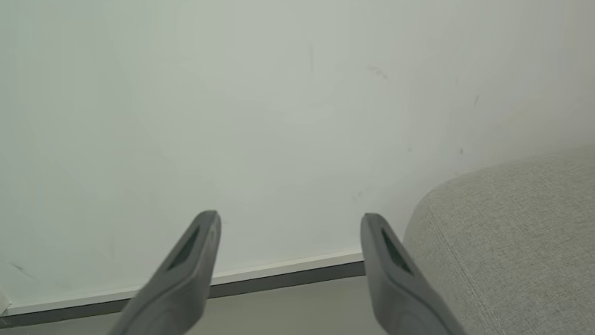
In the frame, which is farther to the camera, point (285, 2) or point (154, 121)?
point (154, 121)

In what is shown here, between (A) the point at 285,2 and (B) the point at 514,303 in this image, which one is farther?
(A) the point at 285,2

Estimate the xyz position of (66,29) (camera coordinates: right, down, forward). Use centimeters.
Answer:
(-39.3, -23.4, 61.6)

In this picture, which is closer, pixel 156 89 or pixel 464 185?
pixel 464 185

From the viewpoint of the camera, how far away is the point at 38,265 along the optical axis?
827mm

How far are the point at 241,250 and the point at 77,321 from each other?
500 millimetres

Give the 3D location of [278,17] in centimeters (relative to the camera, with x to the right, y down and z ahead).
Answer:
(-3.1, -23.9, 59.4)

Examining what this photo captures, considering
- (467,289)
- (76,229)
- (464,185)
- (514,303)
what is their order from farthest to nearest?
(76,229) → (464,185) → (467,289) → (514,303)

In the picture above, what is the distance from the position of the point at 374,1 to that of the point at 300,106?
0.201 metres

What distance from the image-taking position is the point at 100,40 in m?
0.620

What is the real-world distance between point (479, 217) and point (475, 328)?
0.392ft

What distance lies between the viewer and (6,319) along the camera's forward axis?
87.2 centimetres

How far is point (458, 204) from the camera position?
1.273 feet

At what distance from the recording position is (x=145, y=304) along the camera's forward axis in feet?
0.242

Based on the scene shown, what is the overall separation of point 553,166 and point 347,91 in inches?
13.47

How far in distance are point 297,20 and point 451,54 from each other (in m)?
0.256

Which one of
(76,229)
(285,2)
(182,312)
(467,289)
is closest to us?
(182,312)

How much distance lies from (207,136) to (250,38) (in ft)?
0.634

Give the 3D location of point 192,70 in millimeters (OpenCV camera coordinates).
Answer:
(-183, -166, 633)

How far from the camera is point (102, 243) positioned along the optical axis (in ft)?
2.596

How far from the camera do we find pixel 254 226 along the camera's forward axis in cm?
75.4

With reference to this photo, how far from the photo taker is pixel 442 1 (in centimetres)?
57.3

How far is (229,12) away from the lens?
59.5cm
